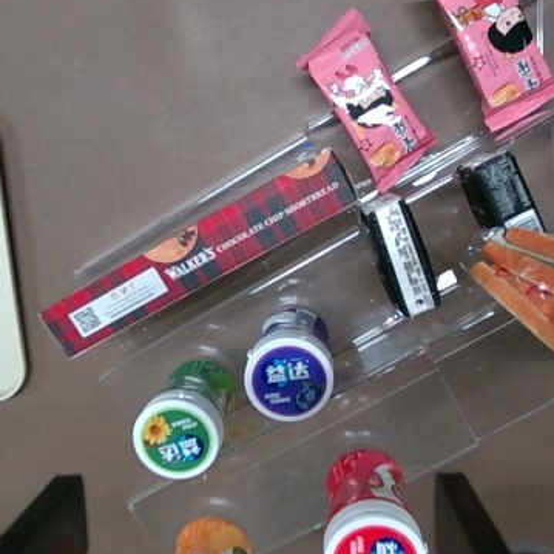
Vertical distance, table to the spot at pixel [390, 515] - 23 centimetres
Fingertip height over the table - 37 centimetres
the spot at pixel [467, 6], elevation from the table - 7 centimetres
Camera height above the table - 51 centimetres
